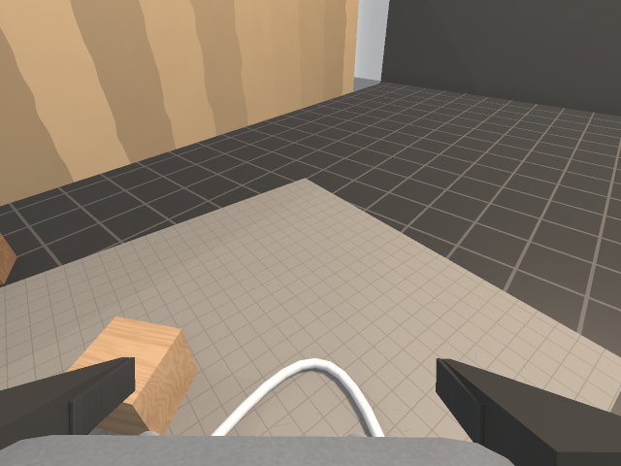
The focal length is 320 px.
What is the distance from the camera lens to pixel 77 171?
22.74 inches

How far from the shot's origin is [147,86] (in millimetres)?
614

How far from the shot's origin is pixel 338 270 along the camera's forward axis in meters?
0.312

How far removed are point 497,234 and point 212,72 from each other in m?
0.646

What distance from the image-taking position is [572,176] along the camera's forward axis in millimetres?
471

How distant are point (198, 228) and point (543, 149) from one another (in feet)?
1.885

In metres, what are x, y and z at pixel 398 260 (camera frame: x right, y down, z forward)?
(0.088, 0.028, 0.322)

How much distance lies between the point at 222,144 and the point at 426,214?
385 mm

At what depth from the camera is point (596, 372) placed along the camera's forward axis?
8.85 inches

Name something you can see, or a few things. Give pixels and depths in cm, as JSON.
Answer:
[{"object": "block", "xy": [153, 373], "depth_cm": 17.8}]

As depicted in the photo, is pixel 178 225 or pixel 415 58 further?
pixel 415 58

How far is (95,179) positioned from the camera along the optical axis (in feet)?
1.569

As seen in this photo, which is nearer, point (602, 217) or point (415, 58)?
point (602, 217)

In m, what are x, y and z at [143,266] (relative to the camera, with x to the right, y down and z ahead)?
(-0.165, 0.033, 0.319)

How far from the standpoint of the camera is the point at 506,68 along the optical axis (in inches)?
31.33

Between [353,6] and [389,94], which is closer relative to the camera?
[389,94]

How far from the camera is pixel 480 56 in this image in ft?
2.686

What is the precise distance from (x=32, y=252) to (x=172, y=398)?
0.860 ft
